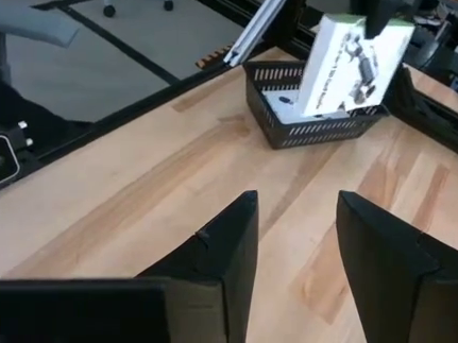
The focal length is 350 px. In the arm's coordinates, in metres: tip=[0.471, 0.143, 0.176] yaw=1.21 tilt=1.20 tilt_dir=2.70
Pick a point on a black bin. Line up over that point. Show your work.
Black bin: pixel (294, 130)
Spot straight below the gripper: below the picture
Gap right in the picture: about 0.045 m
Gap up in the picture: about 0.218 m
Picture right, in the arm's axes = (cos(yaw), sin(yaw)) = (cos(1.21), sin(1.21)) = (0.353, 0.936)
Picture up, in the arm's axes = (-sin(yaw), cos(yaw)) = (-0.936, 0.353)
Move = gap right * picture right + gap up * picture up = 0.045 * (0.353, 0.936) + 0.218 * (-0.936, 0.353) = (-0.188, 0.119) m
Target = tip + move = (0.471, 0.143) + (-0.188, 0.119) = (0.283, 0.262) m
Length of the move = sqrt((-0.188)^2 + 0.119^2) = 0.222 m
Lined up before moving (within 0.02 m)? 0.222 >= 0.02, so no
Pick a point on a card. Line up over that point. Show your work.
Card: pixel (352, 62)
Spot straight below the gripper: below the picture
Gap right in the picture: about 0.074 m
Gap up in the picture: about 0.216 m
Picture right, in the arm's axes = (cos(yaw), sin(yaw)) = (cos(1.21), sin(1.21)) = (0.353, 0.936)
Picture up, in the arm's axes = (-sin(yaw), cos(yaw)) = (-0.936, 0.353)
Move = gap right * picture right + gap up * picture up = 0.074 * (0.353, 0.936) + 0.216 * (-0.936, 0.353) = (-0.176, 0.146) m
Target = tip + move = (0.471, 0.143) + (-0.176, 0.146) = (0.295, 0.289) m
Length of the move = sqrt((-0.176)^2 + 0.146^2) = 0.229 m
Lined up before moving (within 0.02 m)? 0.229 >= 0.02, so no
